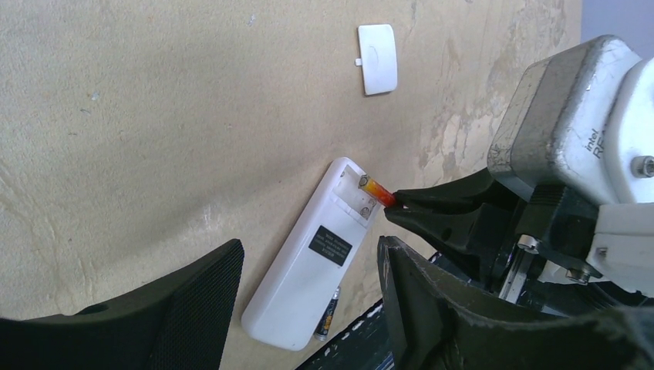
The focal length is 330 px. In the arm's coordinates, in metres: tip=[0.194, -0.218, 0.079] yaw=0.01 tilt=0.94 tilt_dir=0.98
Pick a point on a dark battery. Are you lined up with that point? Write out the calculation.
Dark battery: at (325, 321)
Going straight down, the gripper lands at: (246, 216)
Offset right in the image ~ 0.059 m
Offset up in the image ~ -0.087 m
Image right, in the arm's axes = (cos(yaw), sin(yaw)) = (cos(0.01), sin(0.01)) = (1.000, 0.010)
Image up, in the arm's axes = (-sin(yaw), cos(yaw)) = (-0.010, 1.000)
Move = offset right * image right + offset up * image up = 0.059 * (1.000, 0.010) + (-0.087) * (-0.010, 1.000) = (0.060, -0.086) m
Target = tip + move = (0.194, -0.218) + (0.060, -0.086) = (0.254, -0.304) m
Distance to move = sqrt(0.060**2 + (-0.086)**2) = 0.105 m
Lined up (within 0.02 m)? 0.105 >= 0.02, so no
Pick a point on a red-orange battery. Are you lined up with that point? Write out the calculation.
Red-orange battery: at (369, 185)
Going straight down, the gripper lands at: (246, 216)
Offset right in the image ~ 0.077 m
Offset up in the image ~ 0.017 m
Image right, in the arm's axes = (cos(yaw), sin(yaw)) = (cos(0.01), sin(0.01)) = (1.000, 0.010)
Image up, in the arm's axes = (-sin(yaw), cos(yaw)) = (-0.010, 1.000)
Move = offset right * image right + offset up * image up = 0.077 * (1.000, 0.010) + 0.017 * (-0.010, 1.000) = (0.077, 0.018) m
Target = tip + move = (0.194, -0.218) + (0.077, 0.018) = (0.271, -0.200) m
Distance to move = sqrt(0.077**2 + 0.018**2) = 0.079 m
Lined up (within 0.02 m)? 0.079 >= 0.02, so no
